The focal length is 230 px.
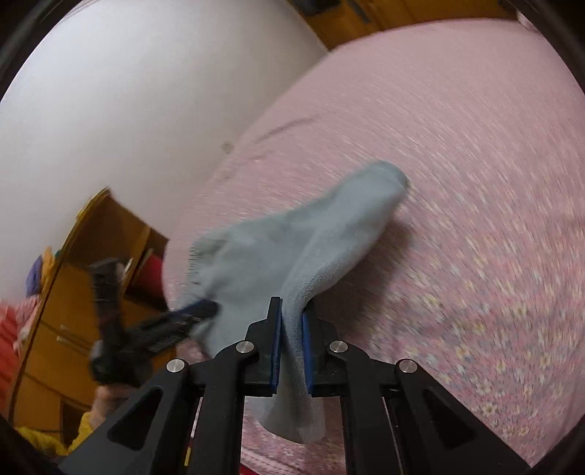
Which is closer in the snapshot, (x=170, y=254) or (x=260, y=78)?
(x=170, y=254)

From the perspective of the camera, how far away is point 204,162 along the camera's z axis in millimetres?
1445

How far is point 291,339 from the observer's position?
98 mm

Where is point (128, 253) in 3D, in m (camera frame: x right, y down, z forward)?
(-0.906, 0.035, 1.007)

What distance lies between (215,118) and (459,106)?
167.8cm

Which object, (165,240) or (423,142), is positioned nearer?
(423,142)

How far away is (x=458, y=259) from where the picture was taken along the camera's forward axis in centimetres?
12.6

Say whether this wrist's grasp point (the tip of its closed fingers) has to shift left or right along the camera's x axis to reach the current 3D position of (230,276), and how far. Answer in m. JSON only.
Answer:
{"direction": "left", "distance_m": 0.073}

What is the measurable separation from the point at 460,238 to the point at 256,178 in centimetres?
33.0

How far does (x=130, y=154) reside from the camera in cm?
103.3

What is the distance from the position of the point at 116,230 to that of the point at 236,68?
5.264ft

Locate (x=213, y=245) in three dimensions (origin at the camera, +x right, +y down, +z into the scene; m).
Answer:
(-0.110, -0.002, 0.298)

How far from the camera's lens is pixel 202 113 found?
1343 millimetres

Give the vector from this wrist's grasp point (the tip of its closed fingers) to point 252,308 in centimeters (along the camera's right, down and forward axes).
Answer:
(-4.0, 2.2, 7.8)

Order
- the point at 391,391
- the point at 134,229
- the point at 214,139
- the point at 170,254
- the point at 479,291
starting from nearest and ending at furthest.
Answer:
the point at 391,391
the point at 479,291
the point at 170,254
the point at 134,229
the point at 214,139

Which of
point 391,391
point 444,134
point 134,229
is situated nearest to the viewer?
point 391,391

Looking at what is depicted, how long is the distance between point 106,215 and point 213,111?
107.0 centimetres

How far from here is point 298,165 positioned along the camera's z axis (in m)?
0.319

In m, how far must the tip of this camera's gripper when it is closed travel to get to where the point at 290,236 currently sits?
0.102

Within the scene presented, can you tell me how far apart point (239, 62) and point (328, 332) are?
87.00 inches

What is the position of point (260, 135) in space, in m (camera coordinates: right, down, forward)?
(-0.084, -0.283, 0.521)

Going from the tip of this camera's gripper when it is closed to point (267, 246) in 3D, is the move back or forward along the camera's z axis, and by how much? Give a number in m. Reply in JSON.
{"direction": "forward", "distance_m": 0.104}

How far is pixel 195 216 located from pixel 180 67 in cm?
152.2

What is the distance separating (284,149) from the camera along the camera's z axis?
1.255 feet

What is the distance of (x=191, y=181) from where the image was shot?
4.578 feet

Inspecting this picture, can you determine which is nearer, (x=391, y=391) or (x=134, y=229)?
(x=391, y=391)

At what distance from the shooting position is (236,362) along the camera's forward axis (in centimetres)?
6.9
